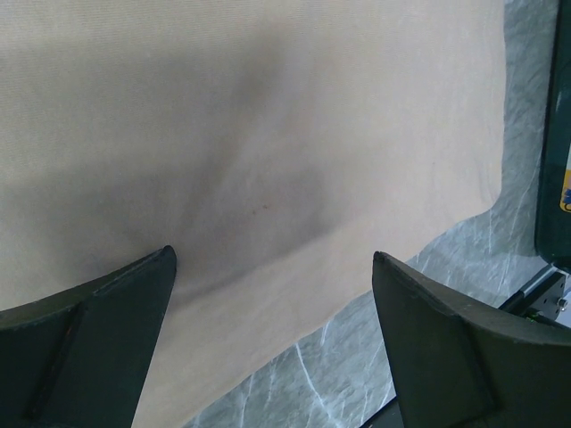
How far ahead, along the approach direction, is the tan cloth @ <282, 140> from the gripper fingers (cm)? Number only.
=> 5.3
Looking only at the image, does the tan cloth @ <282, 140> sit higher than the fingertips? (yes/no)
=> yes
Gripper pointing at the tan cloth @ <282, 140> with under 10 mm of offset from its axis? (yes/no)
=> no
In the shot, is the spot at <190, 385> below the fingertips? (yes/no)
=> yes
